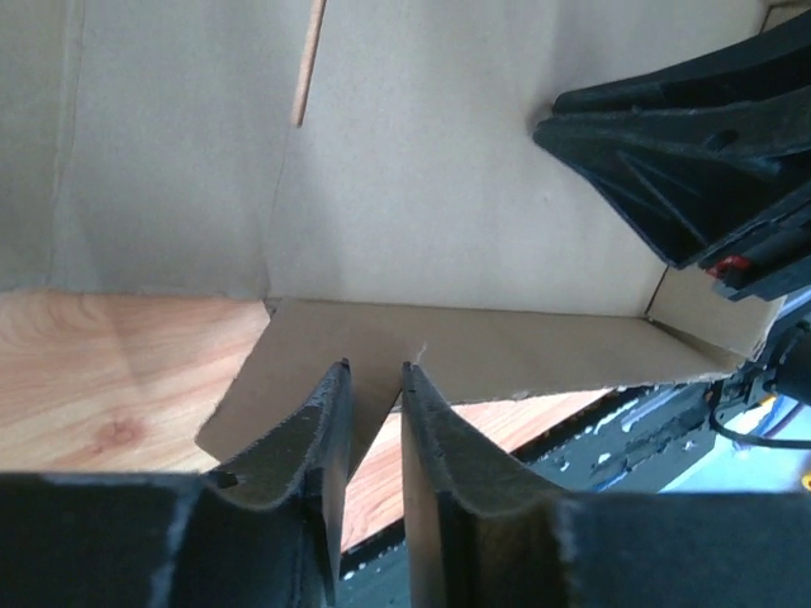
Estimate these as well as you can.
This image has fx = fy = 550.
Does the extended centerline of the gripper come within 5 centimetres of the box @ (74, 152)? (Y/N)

N

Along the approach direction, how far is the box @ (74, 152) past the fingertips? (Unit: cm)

About 4.5 centimetres, forward only.

